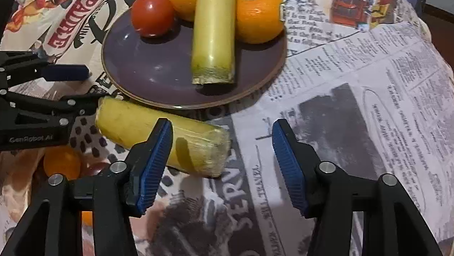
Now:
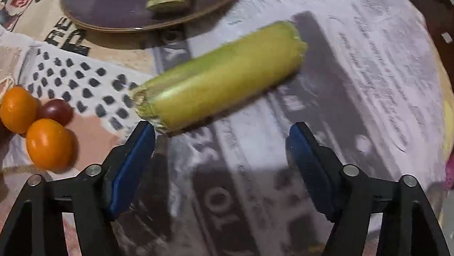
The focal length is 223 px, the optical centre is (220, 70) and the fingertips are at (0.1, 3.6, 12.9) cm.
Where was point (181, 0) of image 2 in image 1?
[227, 81]
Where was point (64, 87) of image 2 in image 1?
[109, 149]
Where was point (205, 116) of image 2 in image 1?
[245, 193]
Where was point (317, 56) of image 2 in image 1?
[351, 132]
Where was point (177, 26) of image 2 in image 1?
[222, 104]
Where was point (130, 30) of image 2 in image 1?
[175, 107]
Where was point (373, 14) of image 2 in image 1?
[406, 81]
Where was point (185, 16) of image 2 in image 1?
[230, 95]
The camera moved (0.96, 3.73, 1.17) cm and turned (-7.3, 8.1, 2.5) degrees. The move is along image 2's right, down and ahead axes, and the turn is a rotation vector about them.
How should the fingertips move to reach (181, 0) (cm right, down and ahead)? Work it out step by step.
In image 1: (227, 81)
Lens distortion: small
Without the rotation = (227, 81) rotated by (7.3, -8.1, -2.5) degrees = (195, 53)
Shift in y = 53 − 0 = 53 px
Pixels from centre = 53 − 70 = -17 px
Depth = (focal length × move down − pixels from centre × move ahead) ÷ shift = (223 × 3.73 − (-17) × 1.17) ÷ 53 = (831.79 − (-19.89)) ÷ 53 = 851.68 ÷ 53 = 16.1 cm
Right of the camera ≈ -3.0 cm
Down from the camera ≈ -5.2 cm
From the fingertips = (right, down, depth) − fingertips = (-3.0, -5.2, 16.1) − (0.1, 3.6, 12.9) = (-3.1, -8.8, 3.2) cm
Would the fingertips close on that exact spot? no
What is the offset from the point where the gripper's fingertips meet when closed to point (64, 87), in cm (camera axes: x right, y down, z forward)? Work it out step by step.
In image 1: (109, 149)
Lens distortion: too large to triangulate
Depth ≈ 14.7 cm
Right of the camera ≈ -12.6 cm
Down from the camera ≈ 1.4 cm
From the fingertips = (right, down, depth) − fingertips = (-12.6, 1.4, 14.7) − (0.1, 3.6, 12.9) = (-12.7, -2.2, 1.8) cm
Would the fingertips close on that exact spot? no
